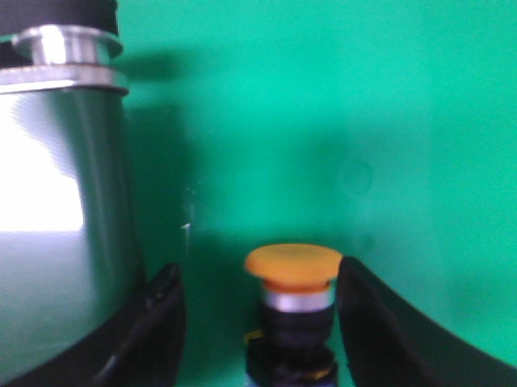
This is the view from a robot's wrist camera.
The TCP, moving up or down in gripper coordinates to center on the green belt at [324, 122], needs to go 3.8 centimeters up.
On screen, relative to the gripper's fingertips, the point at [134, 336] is lower.
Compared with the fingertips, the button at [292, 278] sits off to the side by 0.8 centimeters right.
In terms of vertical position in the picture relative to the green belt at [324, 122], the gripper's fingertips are further down.
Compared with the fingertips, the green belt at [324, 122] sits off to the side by 2.4 centimeters right.
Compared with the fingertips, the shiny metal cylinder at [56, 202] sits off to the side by 5.5 centimeters left.
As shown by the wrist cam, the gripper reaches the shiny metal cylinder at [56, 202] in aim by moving up.
